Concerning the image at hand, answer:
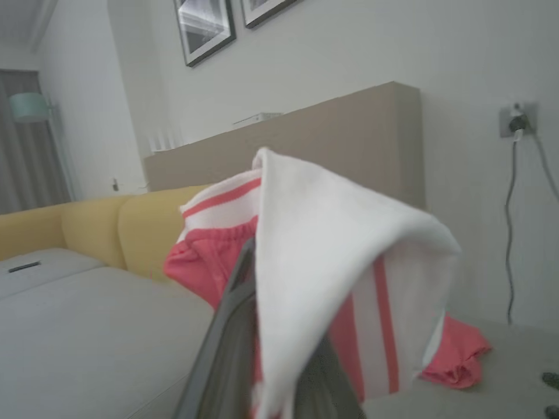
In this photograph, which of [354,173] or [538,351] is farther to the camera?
[354,173]

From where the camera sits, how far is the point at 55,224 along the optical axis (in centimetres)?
219.6

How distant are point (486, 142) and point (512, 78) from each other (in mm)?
178

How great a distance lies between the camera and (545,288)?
0.844m

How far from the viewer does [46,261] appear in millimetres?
1533

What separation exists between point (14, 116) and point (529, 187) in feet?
12.510

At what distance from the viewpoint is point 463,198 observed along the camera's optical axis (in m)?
0.942

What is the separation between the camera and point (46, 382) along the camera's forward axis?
1.701 ft

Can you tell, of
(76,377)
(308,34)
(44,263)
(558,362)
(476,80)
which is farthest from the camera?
(44,263)

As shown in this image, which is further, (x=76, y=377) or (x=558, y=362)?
(x=76, y=377)

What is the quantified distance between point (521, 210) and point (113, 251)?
68.69 inches

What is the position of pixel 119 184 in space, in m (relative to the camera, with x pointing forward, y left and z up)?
(2.040, 1.181, 0.184)

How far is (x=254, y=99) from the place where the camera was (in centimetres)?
141.9

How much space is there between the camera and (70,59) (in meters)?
2.175

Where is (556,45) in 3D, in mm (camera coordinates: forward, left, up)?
(736, -712, 423)

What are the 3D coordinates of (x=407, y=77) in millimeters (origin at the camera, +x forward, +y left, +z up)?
(978, -425, 439)

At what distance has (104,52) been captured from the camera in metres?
1.764

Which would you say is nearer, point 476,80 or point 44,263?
point 476,80

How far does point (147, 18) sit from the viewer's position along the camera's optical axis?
1778 millimetres

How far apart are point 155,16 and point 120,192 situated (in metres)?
1.214

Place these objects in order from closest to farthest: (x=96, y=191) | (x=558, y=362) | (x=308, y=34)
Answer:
(x=558, y=362), (x=308, y=34), (x=96, y=191)

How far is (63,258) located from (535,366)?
204.8cm

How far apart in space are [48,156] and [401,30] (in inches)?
137.78
